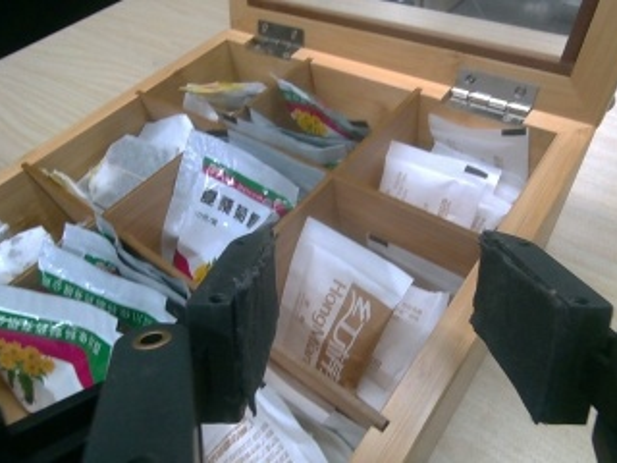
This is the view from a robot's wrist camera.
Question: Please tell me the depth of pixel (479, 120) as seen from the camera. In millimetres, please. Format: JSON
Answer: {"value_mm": 187}

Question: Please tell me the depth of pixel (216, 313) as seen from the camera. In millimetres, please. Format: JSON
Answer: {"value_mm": 69}

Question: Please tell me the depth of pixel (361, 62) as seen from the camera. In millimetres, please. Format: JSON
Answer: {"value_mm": 225}

